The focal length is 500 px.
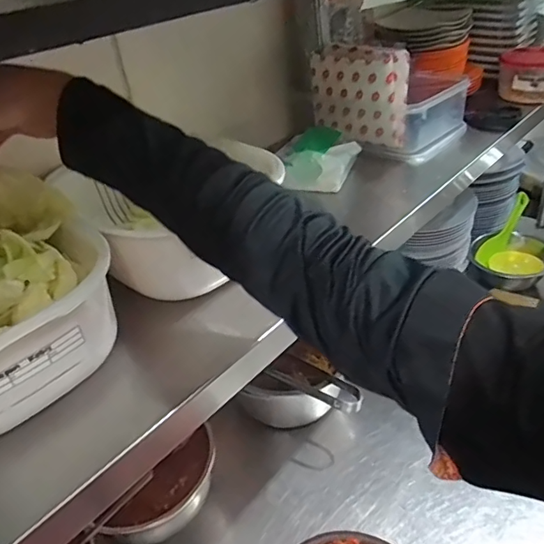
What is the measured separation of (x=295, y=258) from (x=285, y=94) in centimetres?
51.7

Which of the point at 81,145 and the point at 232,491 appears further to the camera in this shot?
the point at 232,491

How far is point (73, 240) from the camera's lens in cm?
45.6

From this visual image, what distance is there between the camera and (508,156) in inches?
41.48

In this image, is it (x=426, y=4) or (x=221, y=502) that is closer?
(x=221, y=502)

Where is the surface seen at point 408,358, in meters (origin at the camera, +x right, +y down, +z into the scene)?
(0.074, 0.047, 0.271)

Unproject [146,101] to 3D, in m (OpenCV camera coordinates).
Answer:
(-0.186, -0.254, 0.751)

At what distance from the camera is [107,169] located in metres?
0.362

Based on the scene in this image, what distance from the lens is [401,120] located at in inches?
26.19

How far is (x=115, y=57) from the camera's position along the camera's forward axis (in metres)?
0.575

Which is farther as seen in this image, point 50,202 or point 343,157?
point 343,157

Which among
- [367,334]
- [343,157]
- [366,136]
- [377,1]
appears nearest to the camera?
[367,334]

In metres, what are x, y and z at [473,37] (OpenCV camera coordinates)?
(0.360, -0.419, 0.874)

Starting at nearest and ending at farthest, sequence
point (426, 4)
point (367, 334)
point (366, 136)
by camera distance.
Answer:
point (367, 334)
point (366, 136)
point (426, 4)

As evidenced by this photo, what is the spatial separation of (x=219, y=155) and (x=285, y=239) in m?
0.087

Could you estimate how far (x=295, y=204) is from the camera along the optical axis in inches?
12.98

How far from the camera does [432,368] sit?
26.2 centimetres

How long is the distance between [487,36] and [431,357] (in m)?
0.813

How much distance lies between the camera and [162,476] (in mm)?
655

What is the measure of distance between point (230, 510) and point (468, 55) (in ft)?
2.835

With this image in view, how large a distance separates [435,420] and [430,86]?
61.9cm

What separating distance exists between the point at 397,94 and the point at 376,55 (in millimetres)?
56

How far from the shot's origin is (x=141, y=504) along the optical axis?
0.626 m
